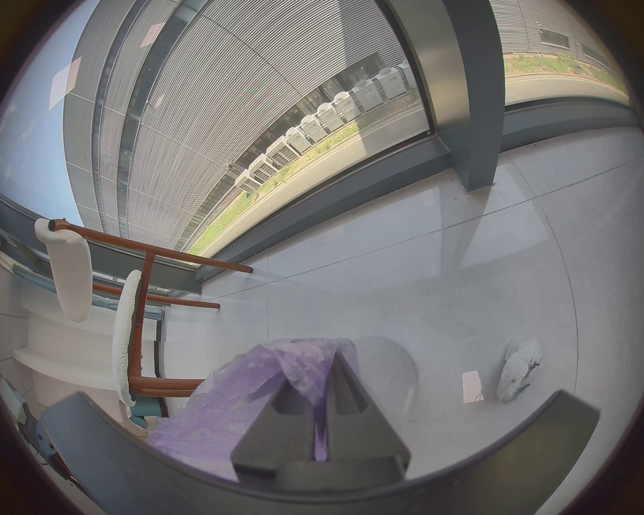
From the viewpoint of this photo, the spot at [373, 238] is 390 mm away.
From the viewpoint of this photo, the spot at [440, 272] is 291 mm away.
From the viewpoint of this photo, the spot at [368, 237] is 399 mm away.
